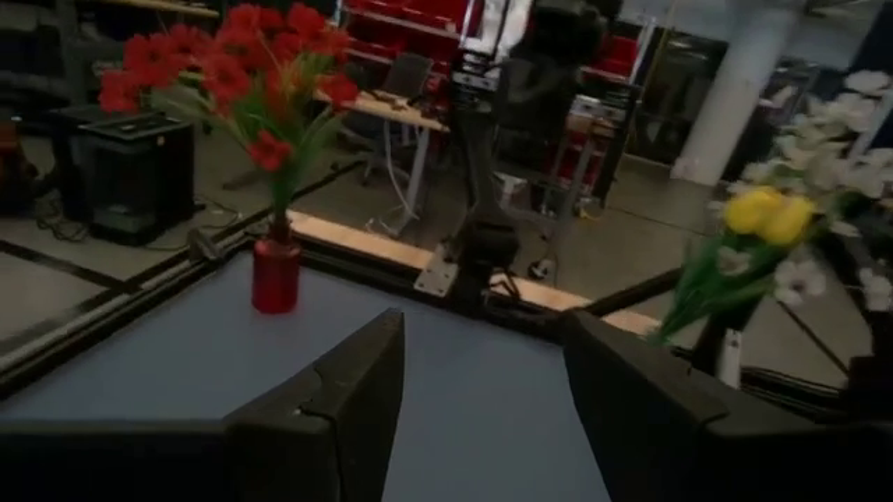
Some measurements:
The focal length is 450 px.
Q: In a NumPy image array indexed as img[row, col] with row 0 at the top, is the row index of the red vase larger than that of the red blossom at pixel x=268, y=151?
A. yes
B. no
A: A
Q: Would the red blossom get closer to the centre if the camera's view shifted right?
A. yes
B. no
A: B
